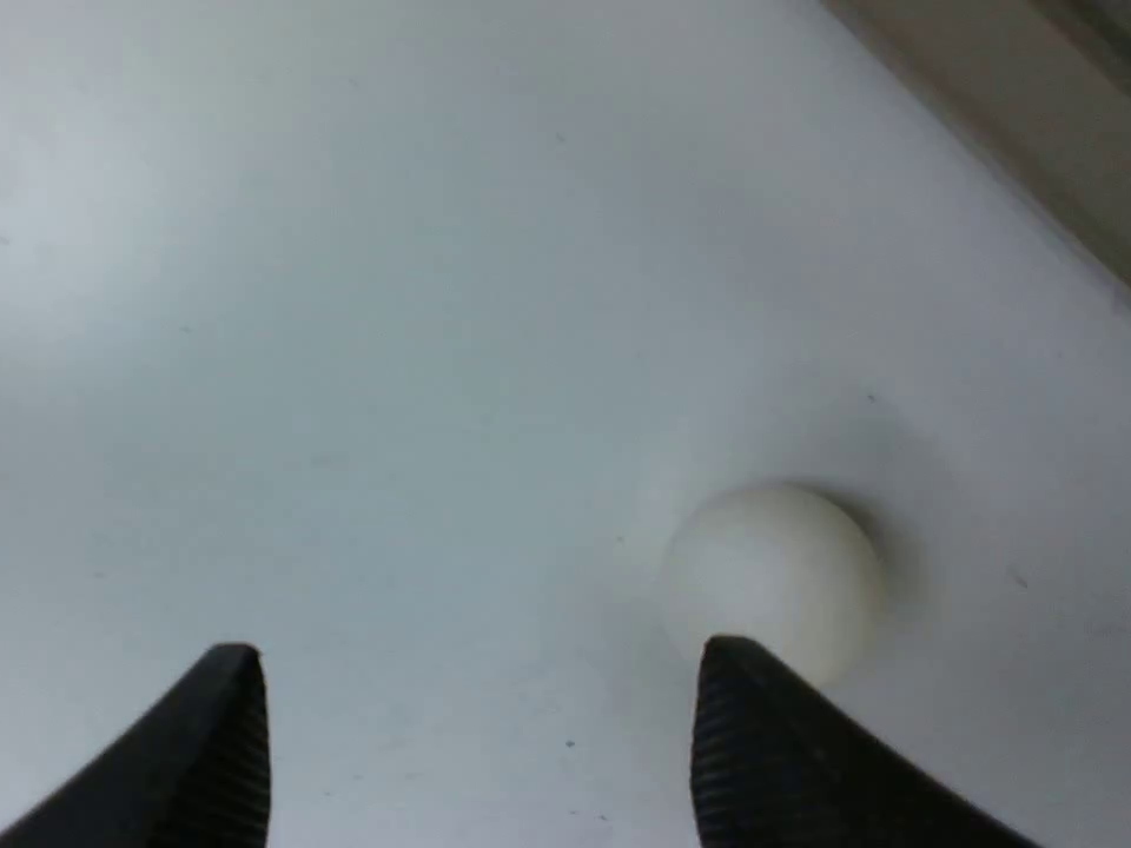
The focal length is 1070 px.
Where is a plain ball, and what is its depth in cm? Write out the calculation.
Pixel: (772, 578)
Opposite edges: (666, 560), (884, 599)
Span in the image = √((884 − 666)² + (599 − 560)²) = 221 px
Actual span ≈ 3.9 cm
Distance = focal length × actual span ÷ span in the image = 1070 × 3.9 ÷ 221 = 18.9 cm
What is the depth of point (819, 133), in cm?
21.4
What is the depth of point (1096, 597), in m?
0.223
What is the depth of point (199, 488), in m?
0.224
